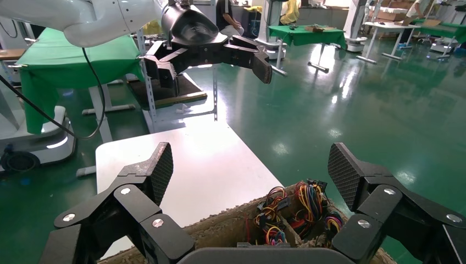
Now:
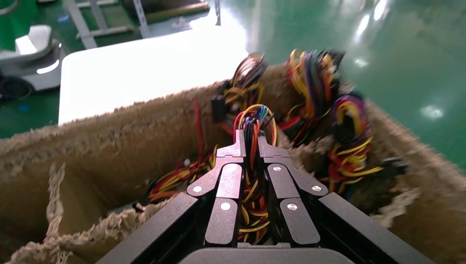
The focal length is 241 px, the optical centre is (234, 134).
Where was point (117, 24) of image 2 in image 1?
[121, 102]
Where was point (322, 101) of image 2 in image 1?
[317, 213]
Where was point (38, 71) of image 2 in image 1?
[47, 147]
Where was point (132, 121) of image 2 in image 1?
[209, 227]
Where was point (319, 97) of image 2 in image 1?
[316, 211]
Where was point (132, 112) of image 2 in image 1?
[210, 222]
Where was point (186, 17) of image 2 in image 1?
[187, 104]
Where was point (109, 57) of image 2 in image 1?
[134, 147]
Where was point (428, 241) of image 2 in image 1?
out of view
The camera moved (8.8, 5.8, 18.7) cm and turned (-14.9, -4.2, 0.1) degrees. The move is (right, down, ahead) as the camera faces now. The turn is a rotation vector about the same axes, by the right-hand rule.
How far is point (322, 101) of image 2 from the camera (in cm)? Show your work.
Same point in image 1: (317, 213)
Lens distortion: small
Without the rotation = (317, 213) rotated by (14.9, 4.2, -0.1) degrees = (333, 149)
Disparity in y = 149 − 101 = 48 px
Pixels from centre = 149 − 134 = 15 px
Depth = (focal length × move down − pixels from centre × move ahead) / disparity = (241 × 5.8 − 15 × 18.7) / 48 = (1397.8 − 280.5) / 48 = 1117.3 / 48 = 23.3 cm
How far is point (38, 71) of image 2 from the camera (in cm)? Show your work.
Same point in image 1: (47, 147)
Lens distortion: small
Without the rotation = (47, 147) rotated by (14.9, 4.2, -0.1) degrees = (71, 85)
Disparity in x = 71 − 38 = 33 px
Pixels from centre = 71 − 234 = -163 px
Depth = (focal length × move right − pixels from centre × move ahead) / disparity = (241 × 8.8 − (-163) × 18.7) / 33 = (2120.8 − (-3048.1)) / 33 = 5168.9 / 33 = 156.6 cm
